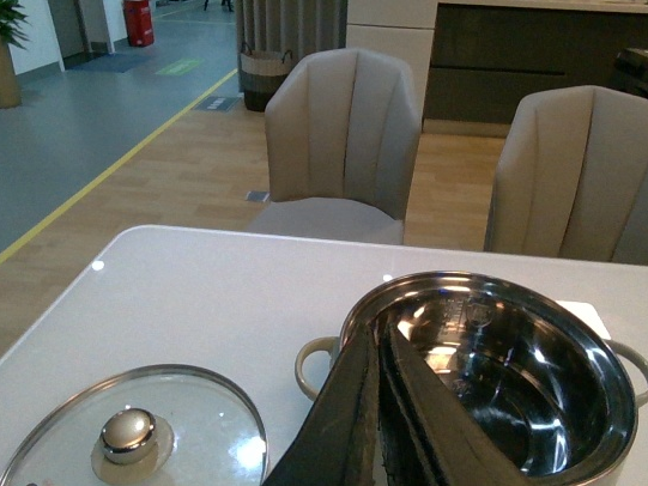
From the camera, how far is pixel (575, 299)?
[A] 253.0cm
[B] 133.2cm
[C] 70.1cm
[C]
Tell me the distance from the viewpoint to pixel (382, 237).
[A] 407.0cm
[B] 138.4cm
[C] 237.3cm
[B]
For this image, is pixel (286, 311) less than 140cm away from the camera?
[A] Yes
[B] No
[A]
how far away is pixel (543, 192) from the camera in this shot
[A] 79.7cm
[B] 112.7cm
[B]
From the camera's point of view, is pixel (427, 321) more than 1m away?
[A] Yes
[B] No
[B]
